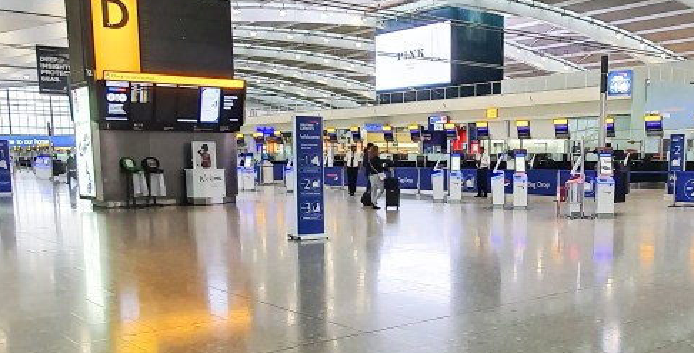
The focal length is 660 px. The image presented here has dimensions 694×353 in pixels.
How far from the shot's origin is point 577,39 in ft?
132

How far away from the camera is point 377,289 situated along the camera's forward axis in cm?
606

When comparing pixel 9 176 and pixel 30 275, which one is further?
pixel 9 176

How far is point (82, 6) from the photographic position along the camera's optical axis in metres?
13.8

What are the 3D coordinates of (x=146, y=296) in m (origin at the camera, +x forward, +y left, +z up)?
(6.01, 1.68, -1.01)

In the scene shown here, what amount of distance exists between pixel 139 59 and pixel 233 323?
10856 millimetres

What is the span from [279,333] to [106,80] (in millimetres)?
10818

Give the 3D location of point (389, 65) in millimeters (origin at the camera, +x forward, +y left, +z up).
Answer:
(35313, -2358, 6031)

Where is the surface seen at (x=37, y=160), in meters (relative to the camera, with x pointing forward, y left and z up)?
(34.63, 14.98, 0.88)

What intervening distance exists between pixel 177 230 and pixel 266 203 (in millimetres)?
5442

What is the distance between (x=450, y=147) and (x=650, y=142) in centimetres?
822

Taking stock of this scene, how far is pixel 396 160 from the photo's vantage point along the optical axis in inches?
952

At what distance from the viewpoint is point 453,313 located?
16.7ft

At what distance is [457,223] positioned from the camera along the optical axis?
450 inches

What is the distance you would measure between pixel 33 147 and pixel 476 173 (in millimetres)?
49592

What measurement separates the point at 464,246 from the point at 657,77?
21204 millimetres

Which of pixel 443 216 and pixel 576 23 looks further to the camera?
pixel 576 23

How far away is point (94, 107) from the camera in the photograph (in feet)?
46.7

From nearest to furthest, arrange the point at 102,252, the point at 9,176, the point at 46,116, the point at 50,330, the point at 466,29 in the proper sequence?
1. the point at 50,330
2. the point at 102,252
3. the point at 9,176
4. the point at 466,29
5. the point at 46,116

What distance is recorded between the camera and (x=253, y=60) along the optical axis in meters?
52.9

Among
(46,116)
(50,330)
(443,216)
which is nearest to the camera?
(50,330)

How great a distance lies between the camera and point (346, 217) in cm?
1256

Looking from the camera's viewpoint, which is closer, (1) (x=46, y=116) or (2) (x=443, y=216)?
(2) (x=443, y=216)
